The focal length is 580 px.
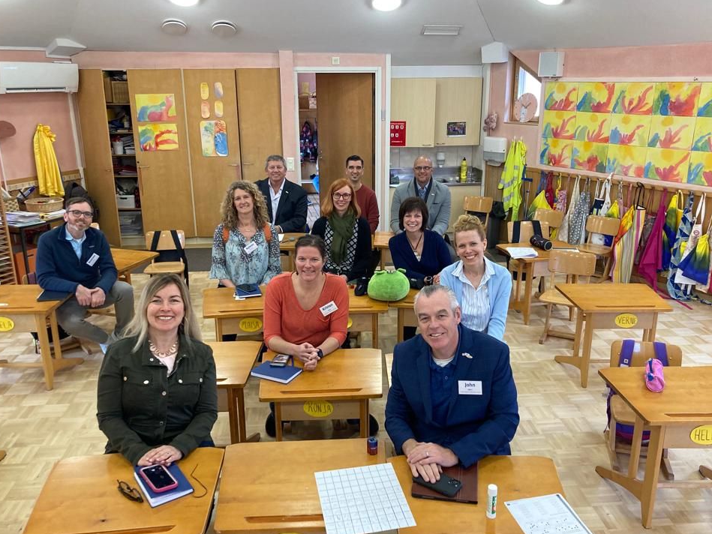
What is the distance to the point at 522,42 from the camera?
25.0 feet

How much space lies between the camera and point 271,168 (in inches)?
227

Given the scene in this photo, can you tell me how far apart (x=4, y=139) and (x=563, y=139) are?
6.92 metres

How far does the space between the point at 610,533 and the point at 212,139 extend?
693cm

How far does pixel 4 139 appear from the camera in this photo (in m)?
6.90

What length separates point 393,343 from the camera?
206 inches

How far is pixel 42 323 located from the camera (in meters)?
4.23

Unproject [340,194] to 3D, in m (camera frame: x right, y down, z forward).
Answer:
(-0.12, -0.60, 4.74)

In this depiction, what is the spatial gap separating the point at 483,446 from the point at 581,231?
546 cm

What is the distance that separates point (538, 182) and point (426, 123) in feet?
6.14

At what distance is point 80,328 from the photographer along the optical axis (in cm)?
468

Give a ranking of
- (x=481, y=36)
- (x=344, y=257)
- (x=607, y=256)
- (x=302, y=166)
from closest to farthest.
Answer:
1. (x=344, y=257)
2. (x=607, y=256)
3. (x=481, y=36)
4. (x=302, y=166)

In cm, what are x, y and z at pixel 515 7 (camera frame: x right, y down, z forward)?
(186, -303, 673)

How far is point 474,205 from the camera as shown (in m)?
7.84

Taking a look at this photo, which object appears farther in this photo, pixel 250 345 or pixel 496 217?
pixel 496 217

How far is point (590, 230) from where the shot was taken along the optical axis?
654 cm

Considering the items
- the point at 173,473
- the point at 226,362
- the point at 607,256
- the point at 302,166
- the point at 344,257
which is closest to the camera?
the point at 173,473

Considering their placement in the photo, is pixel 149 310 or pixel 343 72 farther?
pixel 343 72

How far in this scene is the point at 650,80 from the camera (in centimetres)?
637

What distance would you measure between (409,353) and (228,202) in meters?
2.39

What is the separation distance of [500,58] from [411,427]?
22.1 feet

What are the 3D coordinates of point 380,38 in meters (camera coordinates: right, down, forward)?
(0.34, -3.10, 7.83)

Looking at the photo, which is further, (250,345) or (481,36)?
(481,36)
